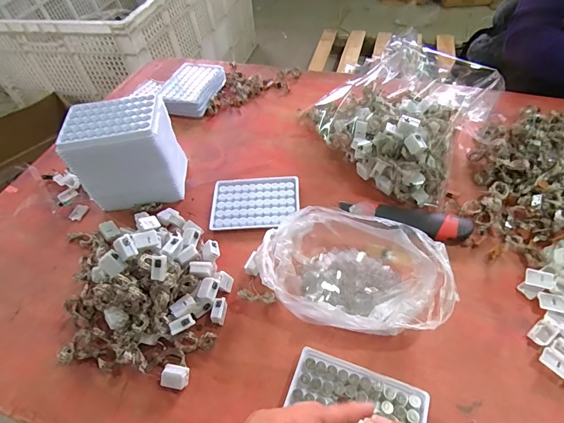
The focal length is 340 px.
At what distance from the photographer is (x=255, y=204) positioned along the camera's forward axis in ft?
1.678

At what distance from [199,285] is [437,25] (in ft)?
6.401

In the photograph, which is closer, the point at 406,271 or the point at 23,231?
the point at 406,271

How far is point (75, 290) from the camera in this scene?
451mm

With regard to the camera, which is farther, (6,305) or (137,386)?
(6,305)

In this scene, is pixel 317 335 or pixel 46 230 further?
pixel 46 230

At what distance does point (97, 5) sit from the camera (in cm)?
170.6

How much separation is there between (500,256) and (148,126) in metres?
0.483

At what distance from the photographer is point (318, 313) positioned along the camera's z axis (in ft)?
1.214

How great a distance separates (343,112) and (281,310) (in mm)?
313

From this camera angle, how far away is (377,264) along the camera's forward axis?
437 mm

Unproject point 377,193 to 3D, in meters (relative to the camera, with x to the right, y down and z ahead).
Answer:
(0.144, -0.028, 0.511)

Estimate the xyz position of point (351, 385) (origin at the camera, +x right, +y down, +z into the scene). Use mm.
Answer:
(70, 173, 340)

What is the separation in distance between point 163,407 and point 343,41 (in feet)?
5.935

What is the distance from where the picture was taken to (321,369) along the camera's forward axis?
0.352 meters

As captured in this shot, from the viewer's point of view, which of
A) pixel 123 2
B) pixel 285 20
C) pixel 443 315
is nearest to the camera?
pixel 443 315

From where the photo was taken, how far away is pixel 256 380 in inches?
14.34

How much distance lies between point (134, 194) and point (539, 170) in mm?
579

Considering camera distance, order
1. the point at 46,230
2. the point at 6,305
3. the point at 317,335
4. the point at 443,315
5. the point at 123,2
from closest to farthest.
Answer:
the point at 443,315
the point at 317,335
the point at 6,305
the point at 46,230
the point at 123,2

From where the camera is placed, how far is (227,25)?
1538 mm

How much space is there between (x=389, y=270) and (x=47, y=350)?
0.420 metres

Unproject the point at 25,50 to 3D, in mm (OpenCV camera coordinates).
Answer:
(-804, -503, 1078)

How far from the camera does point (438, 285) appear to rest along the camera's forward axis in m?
0.362
